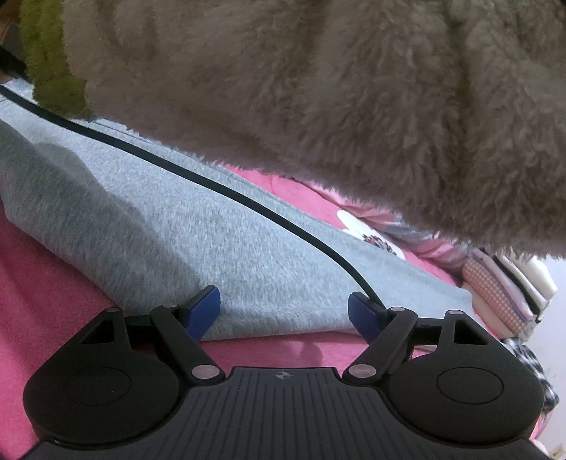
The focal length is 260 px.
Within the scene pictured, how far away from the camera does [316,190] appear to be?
555mm

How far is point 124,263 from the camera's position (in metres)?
0.115

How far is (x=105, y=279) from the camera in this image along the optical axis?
107 millimetres

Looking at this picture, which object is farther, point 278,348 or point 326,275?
point 326,275

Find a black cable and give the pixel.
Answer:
[212,184]

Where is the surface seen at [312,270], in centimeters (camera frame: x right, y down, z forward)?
(2.7, 3.3, 24.0)

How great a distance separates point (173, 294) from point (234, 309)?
38 mm

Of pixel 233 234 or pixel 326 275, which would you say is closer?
pixel 233 234

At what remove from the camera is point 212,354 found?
0.122 m

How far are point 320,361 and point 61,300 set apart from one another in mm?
156

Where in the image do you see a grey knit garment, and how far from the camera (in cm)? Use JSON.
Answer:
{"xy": [177, 240], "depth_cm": 16.4}

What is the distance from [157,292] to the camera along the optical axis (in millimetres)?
125

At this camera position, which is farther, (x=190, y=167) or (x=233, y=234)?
(x=190, y=167)

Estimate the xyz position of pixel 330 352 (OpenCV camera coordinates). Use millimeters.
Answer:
(33, 83, 171)

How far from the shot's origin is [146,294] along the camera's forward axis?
0.119m

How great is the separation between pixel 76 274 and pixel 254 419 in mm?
119

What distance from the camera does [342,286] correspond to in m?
0.246

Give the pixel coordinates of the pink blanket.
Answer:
(42, 300)

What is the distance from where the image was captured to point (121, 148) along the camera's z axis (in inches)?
8.82

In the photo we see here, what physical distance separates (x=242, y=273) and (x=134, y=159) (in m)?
0.158
